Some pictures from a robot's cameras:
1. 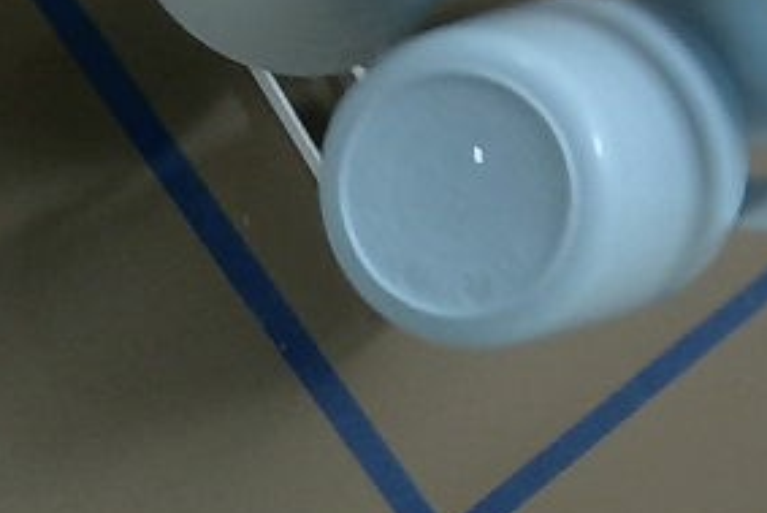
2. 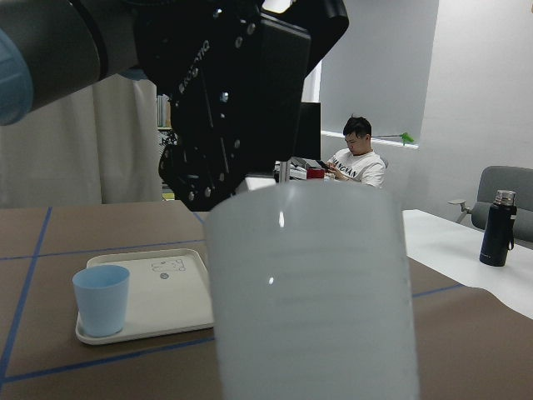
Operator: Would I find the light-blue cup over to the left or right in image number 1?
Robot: right
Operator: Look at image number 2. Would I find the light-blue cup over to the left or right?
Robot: left
